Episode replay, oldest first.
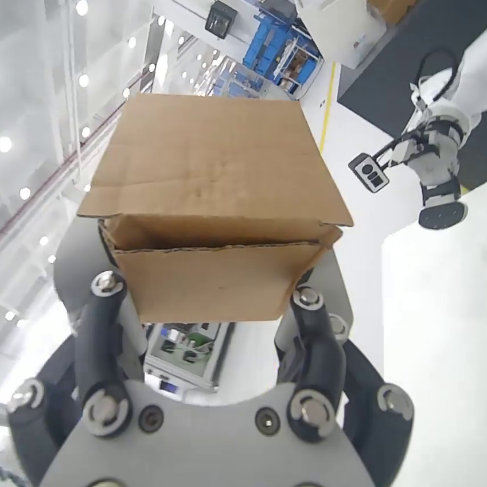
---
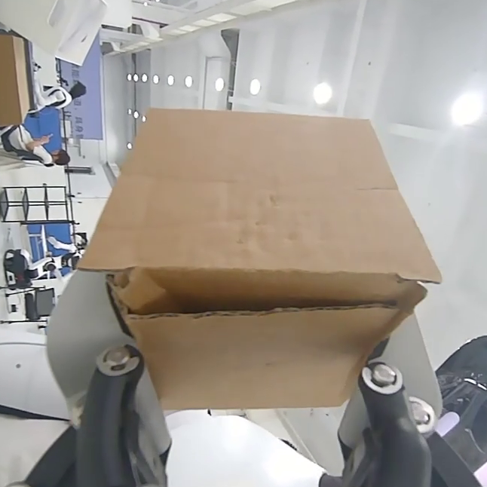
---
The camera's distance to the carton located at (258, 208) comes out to four inches.
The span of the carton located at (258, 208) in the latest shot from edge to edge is three inches.
